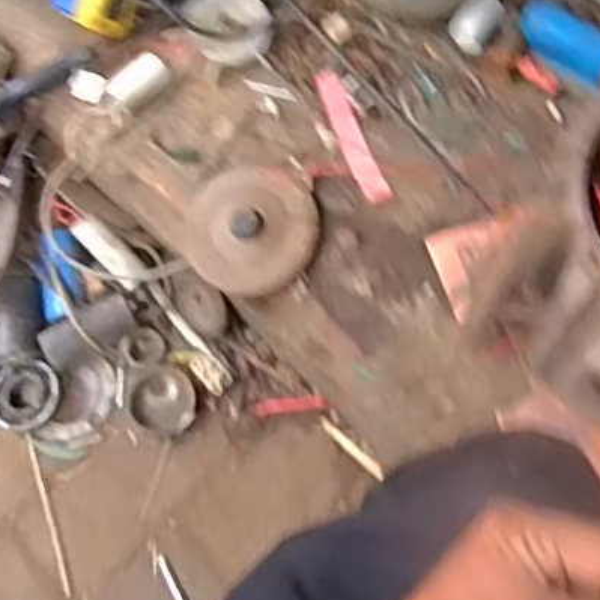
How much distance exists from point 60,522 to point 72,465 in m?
0.062

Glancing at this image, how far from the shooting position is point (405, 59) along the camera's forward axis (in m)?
0.989

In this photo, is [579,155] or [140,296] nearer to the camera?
[579,155]

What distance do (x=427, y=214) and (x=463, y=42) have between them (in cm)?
22.5

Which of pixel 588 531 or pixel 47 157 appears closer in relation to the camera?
pixel 588 531

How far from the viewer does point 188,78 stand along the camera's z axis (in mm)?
989

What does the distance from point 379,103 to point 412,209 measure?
14.3 cm

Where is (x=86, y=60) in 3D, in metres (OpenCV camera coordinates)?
(-0.254, -0.286, 0.998)

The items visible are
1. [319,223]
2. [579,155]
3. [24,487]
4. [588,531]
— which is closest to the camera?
[588,531]

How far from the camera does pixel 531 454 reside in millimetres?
559

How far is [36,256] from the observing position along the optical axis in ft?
3.462

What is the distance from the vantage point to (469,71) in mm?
977

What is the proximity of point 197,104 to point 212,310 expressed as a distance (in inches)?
9.80

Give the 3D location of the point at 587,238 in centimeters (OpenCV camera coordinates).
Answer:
(21.1, -4.6, 61.3)

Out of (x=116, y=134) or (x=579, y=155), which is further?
(x=116, y=134)

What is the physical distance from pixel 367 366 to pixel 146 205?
0.324 metres

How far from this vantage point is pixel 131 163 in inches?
39.26

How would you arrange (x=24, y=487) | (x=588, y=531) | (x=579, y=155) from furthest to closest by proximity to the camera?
(x=24, y=487) → (x=579, y=155) → (x=588, y=531)

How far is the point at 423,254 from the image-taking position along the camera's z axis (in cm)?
91.6

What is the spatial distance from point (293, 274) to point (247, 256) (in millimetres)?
56

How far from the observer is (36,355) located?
3.457 ft

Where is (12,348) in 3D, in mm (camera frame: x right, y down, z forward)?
(-341, 52, 1059)

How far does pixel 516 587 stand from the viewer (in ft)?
1.210
